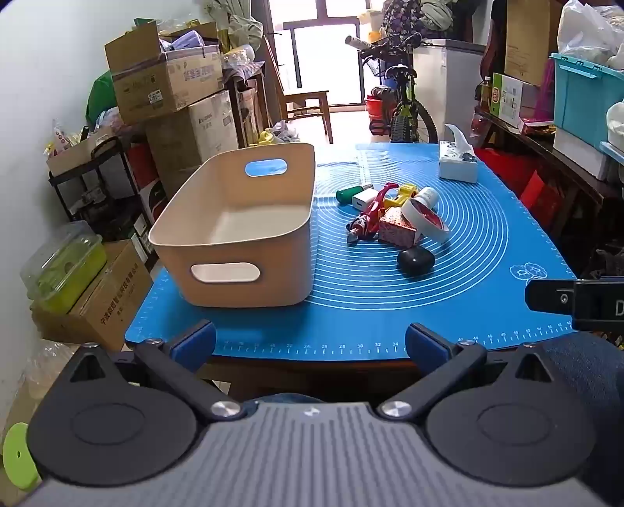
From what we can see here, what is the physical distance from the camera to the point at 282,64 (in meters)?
2.333

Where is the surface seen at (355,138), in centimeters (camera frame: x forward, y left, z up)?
(221.7, -35.0, 97.0)

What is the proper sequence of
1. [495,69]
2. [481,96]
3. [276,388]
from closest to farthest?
[276,388], [495,69], [481,96]

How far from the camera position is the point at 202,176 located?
46.0cm

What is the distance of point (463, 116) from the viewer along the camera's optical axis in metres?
1.357

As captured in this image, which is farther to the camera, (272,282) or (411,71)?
(411,71)

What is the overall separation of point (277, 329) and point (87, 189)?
1269 millimetres

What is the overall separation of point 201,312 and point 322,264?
7.08 inches

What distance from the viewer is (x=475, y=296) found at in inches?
12.93

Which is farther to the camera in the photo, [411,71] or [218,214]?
[411,71]

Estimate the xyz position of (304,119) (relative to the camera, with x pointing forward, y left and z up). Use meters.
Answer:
(2.502, 0.081, 1.284)

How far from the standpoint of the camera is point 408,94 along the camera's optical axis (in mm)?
1087

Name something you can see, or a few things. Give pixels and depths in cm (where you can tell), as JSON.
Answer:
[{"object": "beige plastic bin", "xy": [218, 250], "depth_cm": 28.2}, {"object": "tissue box", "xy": [458, 162], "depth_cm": 54.5}, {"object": "blue mat", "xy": [488, 273], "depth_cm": 35.5}, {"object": "black cart", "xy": [98, 183]}, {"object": "tape roll", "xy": [423, 217]}, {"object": "bicycle", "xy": [406, 105], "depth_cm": 108.2}]

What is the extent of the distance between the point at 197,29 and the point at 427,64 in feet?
4.552

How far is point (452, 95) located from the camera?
4.271ft

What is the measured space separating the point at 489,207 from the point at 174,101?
0.988m

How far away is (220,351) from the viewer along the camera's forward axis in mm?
311

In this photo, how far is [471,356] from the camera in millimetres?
80
